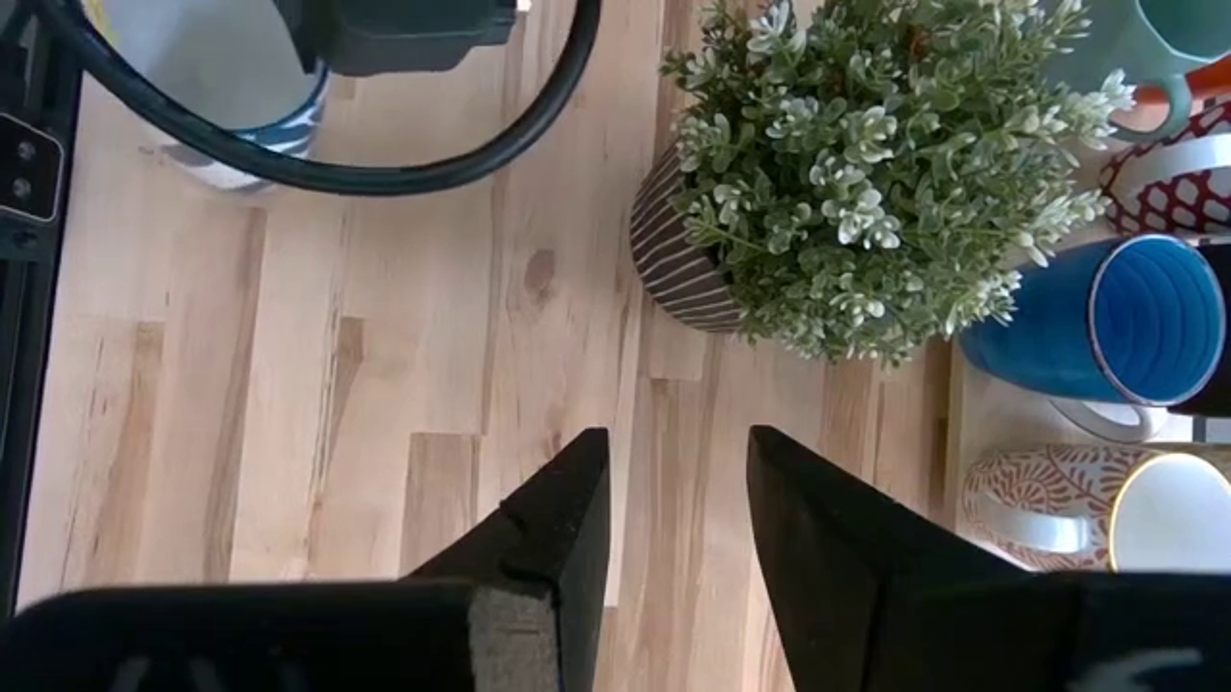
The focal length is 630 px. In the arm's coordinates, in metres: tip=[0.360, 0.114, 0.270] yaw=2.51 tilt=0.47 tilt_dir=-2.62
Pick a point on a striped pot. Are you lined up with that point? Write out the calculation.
Striped pot: at (681, 277)
Where the gripper would land: (550, 408)
Gap right in the image ≈ 0.063 m
Gap up in the image ≈ 0.071 m
Image right, in the arm's axes = (cos(yaw), sin(yaw)) = (cos(2.51), sin(2.51)) = (-0.807, 0.590)
Image up, in the arm's axes = (-sin(yaw), cos(yaw)) = (-0.590, -0.807)
Move = gap right × image right + gap up × image up = 0.063 × (-0.807, 0.590) + 0.071 × (-0.590, -0.807) = (-0.093, -0.020) m
Goal = tip + move = (0.360, 0.114) + (-0.093, -0.020) = (0.267, 0.094) m
Length of the move = √((-0.093)² + (-0.020)²) = 0.095 m
Lined up (within 0.02 m)? 0.095 ≥ 0.02, so no
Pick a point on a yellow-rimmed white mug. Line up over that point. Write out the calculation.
Yellow-rimmed white mug: at (1080, 506)
Where the gripper would land: (550, 408)
Gap right in the image ≈ 0.255 m
Gap up in the image ≈ -0.047 m
Image right, in the arm's axes = (cos(yaw), sin(yaw)) = (cos(2.51), sin(2.51)) = (-0.807, 0.590)
Image up, in the arm's axes = (-sin(yaw), cos(yaw)) = (-0.590, -0.807)
Move = gap right × image right + gap up × image up = 0.255 × (-0.807, 0.590) + (-0.047) × (-0.590, -0.807) = (-0.178, 0.188) m
Goal = tip + move = (0.360, 0.114) + (-0.178, 0.188) = (0.182, 0.302) m
Length of the move = √((-0.178)² + 0.188²) = 0.259 m
Lined up before the move (within 0.02 m)? 0.259 ≥ 0.02, so no
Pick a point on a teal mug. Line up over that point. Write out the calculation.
Teal mug: at (1156, 39)
Where the gripper would land: (550, 408)
Gap right in the image ≈ 0.302 m
Gap up in the image ≈ 0.194 m
Image right, in the arm's axes = (cos(yaw), sin(yaw)) = (cos(2.51), sin(2.51)) = (-0.807, 0.590)
Image up, in the arm's axes = (-sin(yaw), cos(yaw)) = (-0.590, -0.807)
Move = gap right × image right + gap up × image up = 0.302 × (-0.807, 0.590) + 0.194 × (-0.590, -0.807) = (-0.358, 0.022) m
Goal = tip + move = (0.360, 0.114) + (-0.358, 0.022) = (0.002, 0.136) m
Length of the move = √((-0.358)² + 0.022²) = 0.359 m
Lined up before the move (within 0.02 m)? 0.359 ≥ 0.02, so no
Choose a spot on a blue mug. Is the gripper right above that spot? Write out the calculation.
Blue mug: at (1112, 337)
Where the gripper would land: (550, 408)
Gap right in the image ≈ 0.319 m
Gap up in the image ≈ 0.041 m
Image right, in the arm's axes = (cos(yaw), sin(yaw)) = (cos(2.51), sin(2.51)) = (-0.807, 0.590)
Image up, in the arm's axes = (-sin(yaw), cos(yaw)) = (-0.590, -0.807)
Move = gap right × image right + gap up × image up = 0.319 × (-0.807, 0.590) + 0.041 × (-0.590, -0.807) = (-0.282, 0.155) m
Goal = tip + move = (0.360, 0.114) + (-0.282, 0.155) = (0.078, 0.269) m
Length of the move = √((-0.282)² + 0.155²) = 0.322 m
Lined up (within 0.02 m)? 0.322 ≥ 0.02, so no
